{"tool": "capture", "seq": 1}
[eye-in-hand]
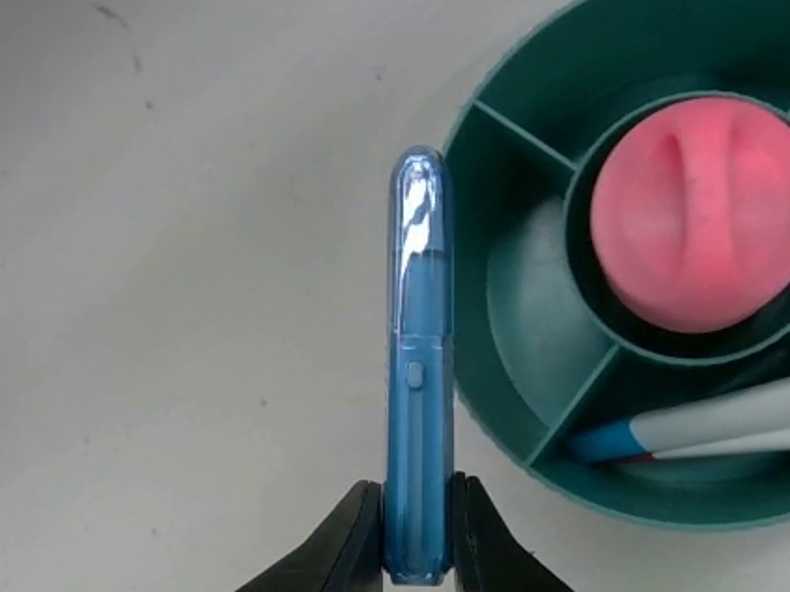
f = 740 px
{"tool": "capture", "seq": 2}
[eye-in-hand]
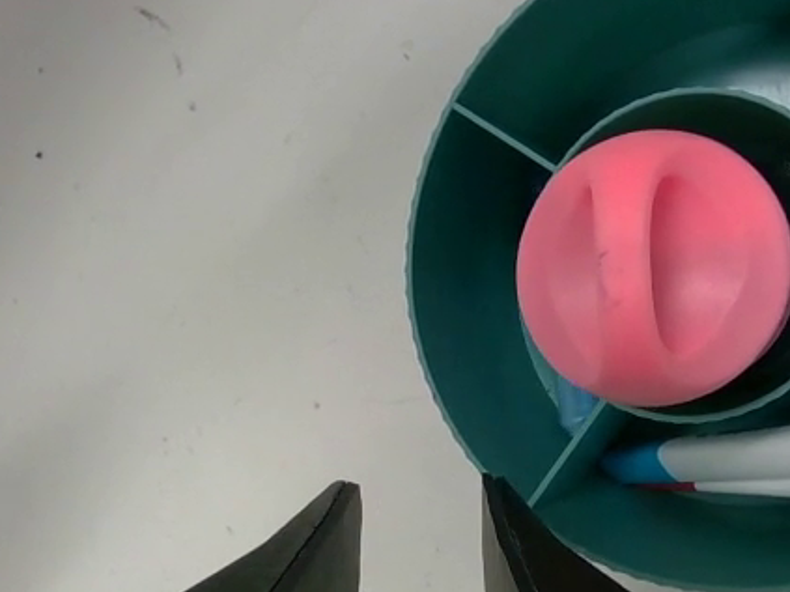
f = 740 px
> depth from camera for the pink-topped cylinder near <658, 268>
10.2 cm
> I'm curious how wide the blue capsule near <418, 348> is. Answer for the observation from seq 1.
1.1 cm
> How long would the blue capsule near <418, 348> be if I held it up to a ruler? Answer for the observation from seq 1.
8.0 cm
